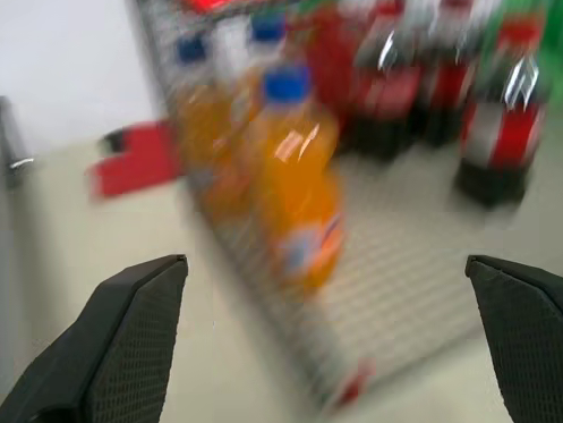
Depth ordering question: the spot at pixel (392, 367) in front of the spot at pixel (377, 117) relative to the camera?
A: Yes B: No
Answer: A
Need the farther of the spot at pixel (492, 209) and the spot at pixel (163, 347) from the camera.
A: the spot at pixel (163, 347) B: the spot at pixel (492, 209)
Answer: B
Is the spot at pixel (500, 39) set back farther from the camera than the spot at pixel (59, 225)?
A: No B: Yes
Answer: A
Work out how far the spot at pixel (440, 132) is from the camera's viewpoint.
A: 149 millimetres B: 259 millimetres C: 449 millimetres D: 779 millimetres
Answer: C
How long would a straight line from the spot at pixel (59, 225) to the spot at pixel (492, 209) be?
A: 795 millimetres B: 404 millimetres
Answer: B
